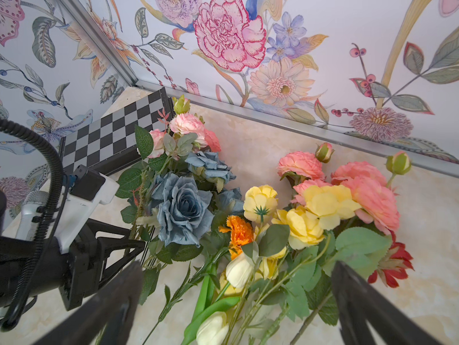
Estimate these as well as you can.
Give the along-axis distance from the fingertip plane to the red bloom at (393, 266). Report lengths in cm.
Approximately 10.3 centimetres
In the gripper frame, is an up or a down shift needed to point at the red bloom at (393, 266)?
Down
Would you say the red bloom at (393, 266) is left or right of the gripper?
Right
